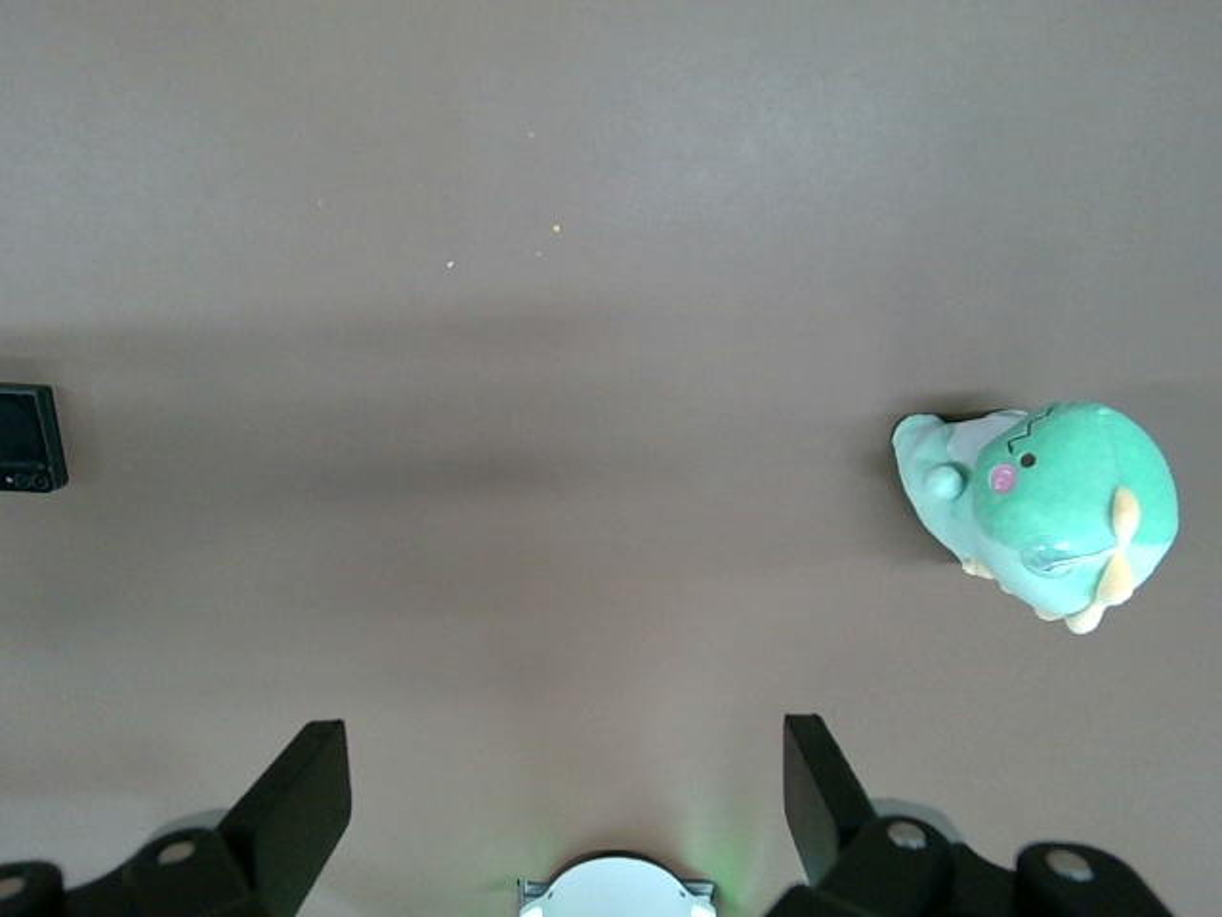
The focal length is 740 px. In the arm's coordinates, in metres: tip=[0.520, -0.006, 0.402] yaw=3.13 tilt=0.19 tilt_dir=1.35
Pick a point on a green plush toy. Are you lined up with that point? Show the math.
Green plush toy: at (1051, 501)
Where the gripper would land: (617, 378)
Error right in the image ≈ 0.238 m
Error up in the image ≈ -0.035 m
Image right, in the arm's axes = (cos(yaw), sin(yaw)) = (cos(3.13), sin(3.13)) = (-1.000, 0.012)
Image up, in the arm's axes = (-sin(yaw), cos(yaw)) = (-0.012, -1.000)
Move = error right * image right + error up * image up = 0.238 * (-1.000, 0.012) + (-0.035) * (-0.012, -1.000) = (-0.238, 0.038) m
New position = tip + move = (0.520, -0.006) + (-0.238, 0.038) = (0.282, 0.032) m
Distance to move = sqrt((-0.238)^2 + 0.038^2) = 0.241 m
Lined up (within 0.02 m)? 0.241 >= 0.02, so no
